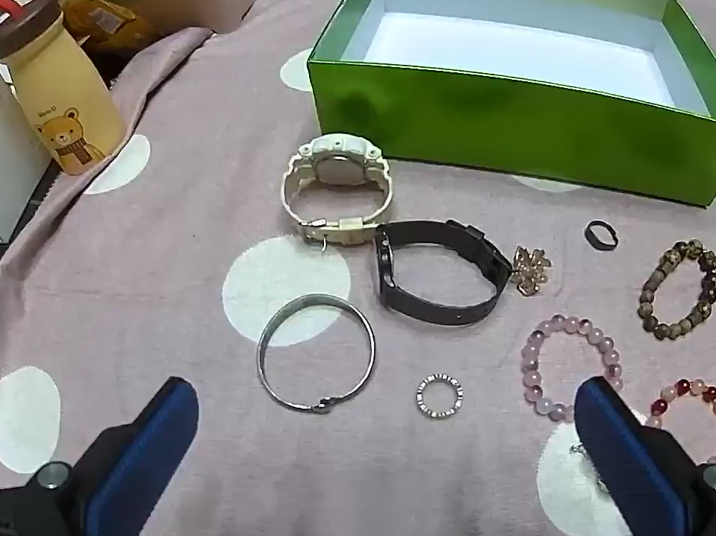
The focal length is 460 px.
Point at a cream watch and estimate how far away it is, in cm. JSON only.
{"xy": [336, 158], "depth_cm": 25.9}
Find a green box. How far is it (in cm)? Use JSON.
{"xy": [576, 74], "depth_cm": 34.5}
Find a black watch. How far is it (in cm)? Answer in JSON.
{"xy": [468, 242], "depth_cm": 24.4}
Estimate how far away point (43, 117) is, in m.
0.264
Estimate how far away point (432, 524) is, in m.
0.177
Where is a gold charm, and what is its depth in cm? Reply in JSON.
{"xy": [531, 265], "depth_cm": 23.5}
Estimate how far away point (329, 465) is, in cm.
19.5
